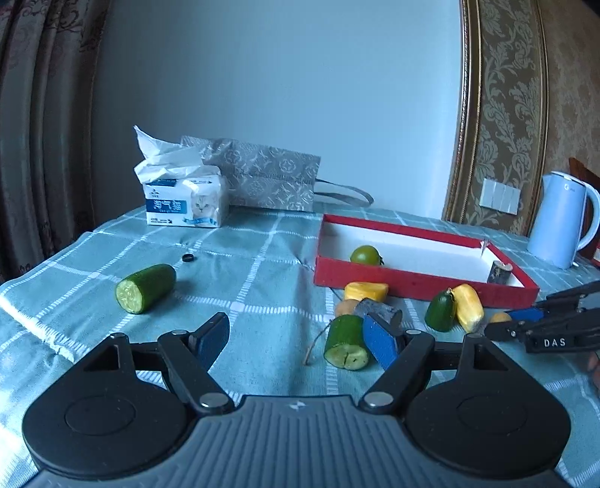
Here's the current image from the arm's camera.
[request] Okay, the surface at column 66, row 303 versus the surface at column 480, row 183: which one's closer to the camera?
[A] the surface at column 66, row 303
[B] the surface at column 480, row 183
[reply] A
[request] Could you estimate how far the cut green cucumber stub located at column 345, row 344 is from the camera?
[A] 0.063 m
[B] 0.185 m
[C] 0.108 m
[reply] B
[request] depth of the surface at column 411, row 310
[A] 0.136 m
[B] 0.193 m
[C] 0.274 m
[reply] C
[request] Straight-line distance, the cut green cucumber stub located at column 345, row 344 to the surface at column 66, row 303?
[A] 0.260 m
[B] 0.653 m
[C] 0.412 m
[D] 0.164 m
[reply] A
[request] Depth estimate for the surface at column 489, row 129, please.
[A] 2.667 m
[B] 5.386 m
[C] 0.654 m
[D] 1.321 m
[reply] C
